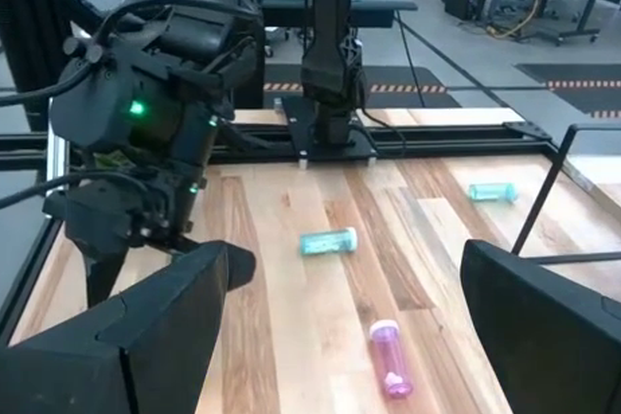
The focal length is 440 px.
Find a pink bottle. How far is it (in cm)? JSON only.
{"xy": [385, 328], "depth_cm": 39.8}
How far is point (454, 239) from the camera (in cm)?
53.9
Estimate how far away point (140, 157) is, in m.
0.342
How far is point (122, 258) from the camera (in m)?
0.392
